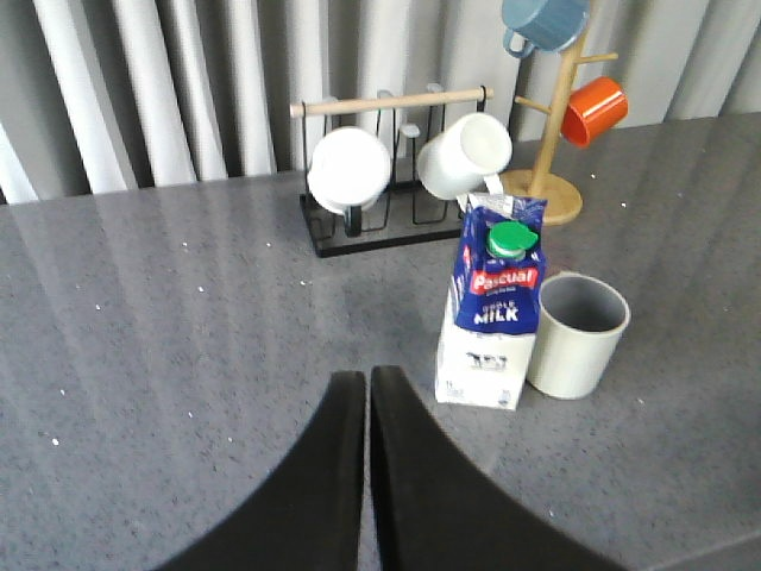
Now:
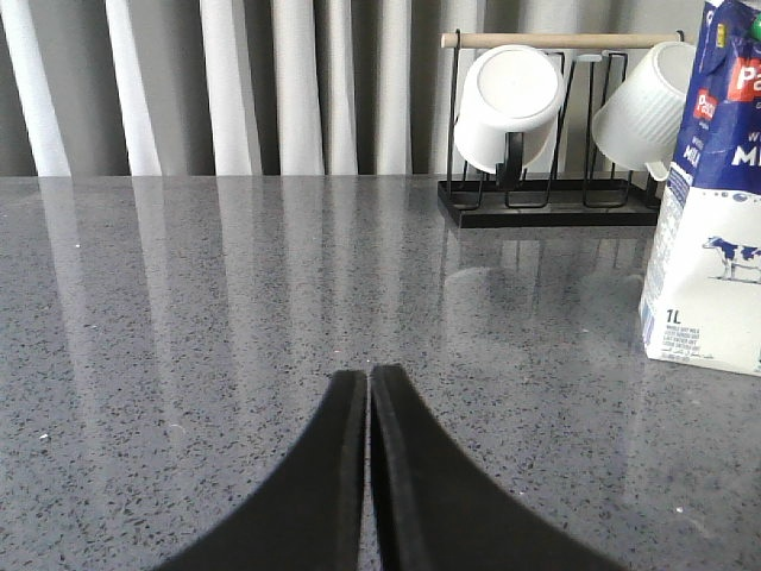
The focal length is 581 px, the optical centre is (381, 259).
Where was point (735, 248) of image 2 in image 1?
[480, 356]
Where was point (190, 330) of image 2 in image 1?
[126, 424]
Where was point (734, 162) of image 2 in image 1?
[475, 321]
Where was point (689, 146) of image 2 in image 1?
[458, 278]
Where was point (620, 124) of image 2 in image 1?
[435, 174]
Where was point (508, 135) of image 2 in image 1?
[348, 206]
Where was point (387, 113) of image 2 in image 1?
[247, 124]
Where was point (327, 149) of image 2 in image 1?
[196, 158]
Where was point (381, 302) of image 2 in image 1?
[263, 368]
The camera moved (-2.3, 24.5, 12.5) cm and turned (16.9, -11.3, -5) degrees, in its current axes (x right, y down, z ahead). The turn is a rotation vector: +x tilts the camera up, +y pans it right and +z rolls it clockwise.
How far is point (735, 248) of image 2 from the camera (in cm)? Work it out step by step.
Match in image 1: (480, 356)
Lens distortion: small
Corrected for the turn = (480, 356) rotated by (-16.9, 11.3, 5) degrees = (603, 575)
Disparity in y = 575 - 248 = 327 px
Pixels from centre = 575 - 259 = 316 px
Depth = (focal length × move down - pixels from centre × move ahead) / disparity = (581 × 24.5 - 316 × 12.5) / 327 = (14234.5 - 3950) / 327 = 10284.5 / 327 = 31.5 cm
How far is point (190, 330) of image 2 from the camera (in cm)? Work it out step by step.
Match in image 1: (126, 424)
Lens distortion: small
Corrected for the turn = (126, 424) rotated by (-16.9, 11.3, 5) degrees = (209, 592)
Disparity in y = 592 - 330 = 262 px
Pixels from centre = 592 - 259 = 333 px
Depth = (focal length × move down - pixels from centre × move ahead) / disparity = (581 × 24.5 - 333 × 12.5) / 262 = (14234.5 - 4162.5) / 262 = 10072 / 262 = 38.4 cm
